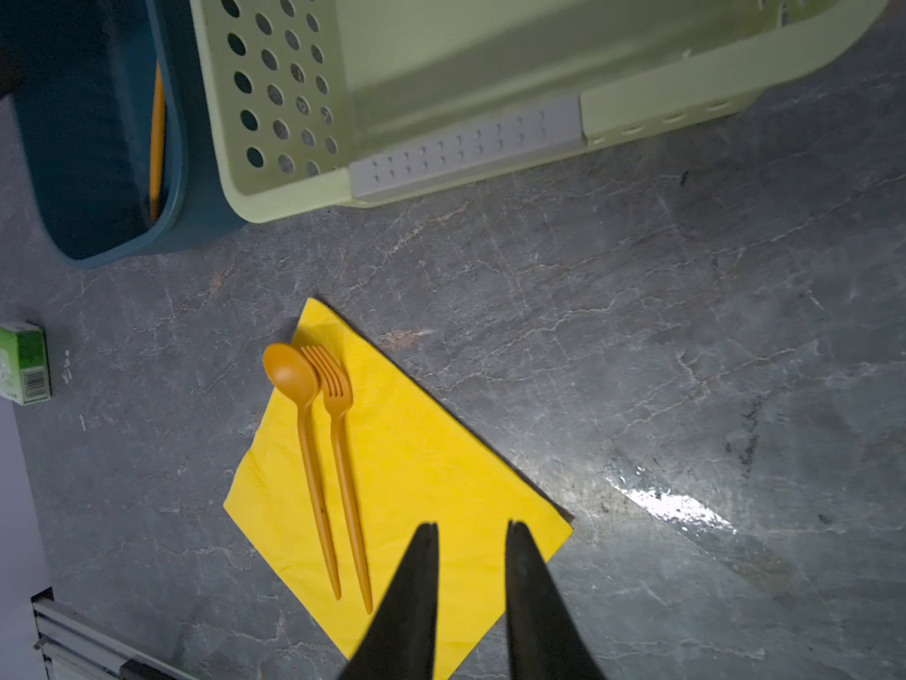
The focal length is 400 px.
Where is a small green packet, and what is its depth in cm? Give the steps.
Position in the image: (20, 362)
Edges: (15, 322), (25, 404)
Span in the image = √((25 - 15)² + (404 - 322)²) = 83 px
Physical span ≈ 8.1 cm
Distance = focal length × physical span / span in the image = 400 × 8.1 / 83 = 39.0 cm
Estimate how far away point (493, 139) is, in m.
0.119
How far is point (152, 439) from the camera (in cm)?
36.9
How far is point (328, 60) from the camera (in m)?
0.218
